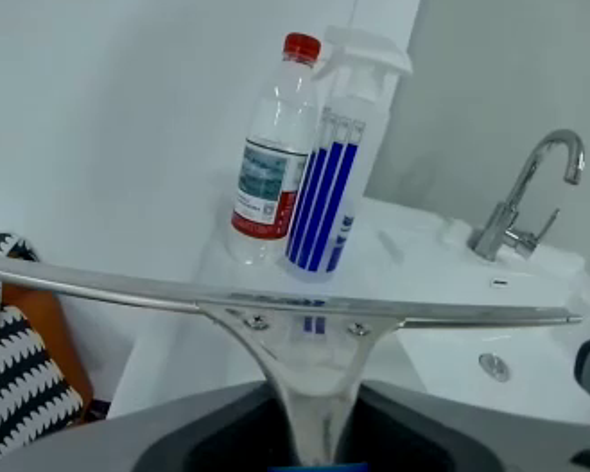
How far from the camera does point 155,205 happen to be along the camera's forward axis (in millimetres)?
431

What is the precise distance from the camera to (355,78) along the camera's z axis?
21.5 centimetres

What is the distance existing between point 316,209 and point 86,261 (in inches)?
19.13

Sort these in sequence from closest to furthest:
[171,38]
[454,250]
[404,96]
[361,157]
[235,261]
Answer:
[361,157]
[235,261]
[171,38]
[454,250]
[404,96]

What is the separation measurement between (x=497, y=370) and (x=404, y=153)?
1.669ft

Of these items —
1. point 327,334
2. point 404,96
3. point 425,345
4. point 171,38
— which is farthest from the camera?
point 404,96

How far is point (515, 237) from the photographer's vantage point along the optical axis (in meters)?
0.41

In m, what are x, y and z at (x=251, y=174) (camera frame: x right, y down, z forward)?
(-0.040, -0.057, 0.249)

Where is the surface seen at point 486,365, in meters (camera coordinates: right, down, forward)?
(0.344, 0.231, 0.390)

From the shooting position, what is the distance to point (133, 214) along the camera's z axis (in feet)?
1.43

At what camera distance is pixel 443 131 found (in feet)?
1.92

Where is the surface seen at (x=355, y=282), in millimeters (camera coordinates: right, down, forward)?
(75, 58, 326)

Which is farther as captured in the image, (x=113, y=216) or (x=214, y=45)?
(x=113, y=216)

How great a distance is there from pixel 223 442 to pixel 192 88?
1.396ft

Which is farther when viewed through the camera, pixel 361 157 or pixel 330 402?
pixel 361 157

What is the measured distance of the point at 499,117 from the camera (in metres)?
0.57

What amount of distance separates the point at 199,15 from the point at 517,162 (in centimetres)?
83.3

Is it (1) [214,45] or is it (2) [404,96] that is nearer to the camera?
(1) [214,45]

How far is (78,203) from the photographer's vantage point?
0.42 metres

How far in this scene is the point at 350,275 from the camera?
334mm

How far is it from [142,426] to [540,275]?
70.5 cm

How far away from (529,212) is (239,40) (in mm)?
933

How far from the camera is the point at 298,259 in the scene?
0.28 meters
